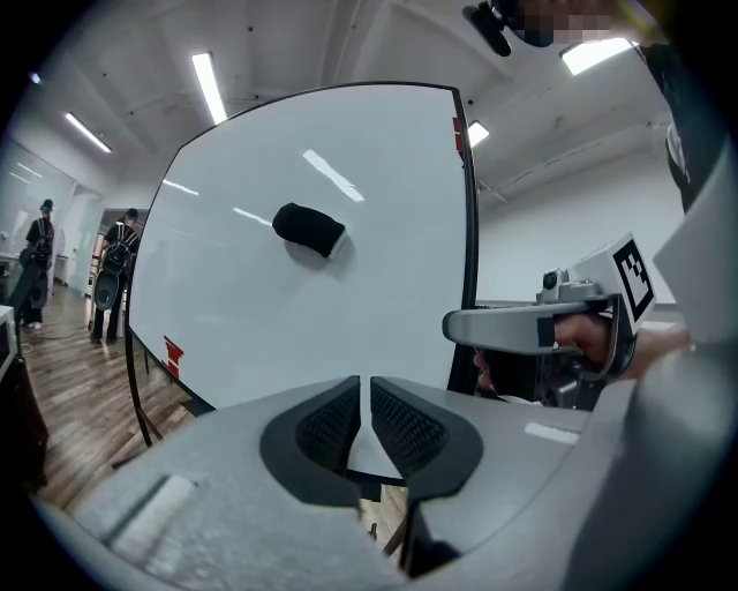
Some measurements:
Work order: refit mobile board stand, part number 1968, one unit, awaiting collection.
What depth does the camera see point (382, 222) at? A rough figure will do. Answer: Around 10 in.
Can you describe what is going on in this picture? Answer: A gripper is held in front of a framed whiteboard with a black eraser on it, while a hand holds another gripper device on the right and people stand in the background on the left.
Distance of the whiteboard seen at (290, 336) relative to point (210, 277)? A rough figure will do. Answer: approx 10 in
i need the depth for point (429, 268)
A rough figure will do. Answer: That's 10 in.
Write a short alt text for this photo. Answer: Gripper facing a whiteboard with an eraser
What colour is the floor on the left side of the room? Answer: Brown
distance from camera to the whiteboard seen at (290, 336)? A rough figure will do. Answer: It's 10 in away.
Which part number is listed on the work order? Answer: 1968
